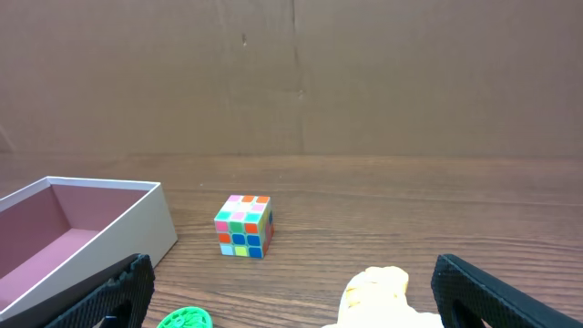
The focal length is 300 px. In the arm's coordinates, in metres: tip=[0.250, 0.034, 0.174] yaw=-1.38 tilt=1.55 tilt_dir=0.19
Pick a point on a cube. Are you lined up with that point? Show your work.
Cube: pixel (243, 219)
Going straight down, the gripper lands: below the image
Error right in the image ≈ -0.064 m
Error up in the image ≈ 0.216 m
Image right, in the arm's axes = (cos(yaw), sin(yaw)) = (cos(-1.38), sin(-1.38)) = (0.190, -0.982)
Image up, in the arm's axes = (-sin(yaw), cos(yaw)) = (0.982, 0.190)
Move = error right * image right + error up * image up = -0.064 * (0.190, -0.982) + 0.216 * (0.982, 0.190) = (0.200, 0.104) m
Target = tip + move = (0.250, 0.034) + (0.200, 0.104) = (0.450, 0.138) m
Distance to move = sqrt(0.200^2 + 0.104^2) = 0.225 m
Lined up (within 0.02 m)? 0.225 >= 0.02, so no
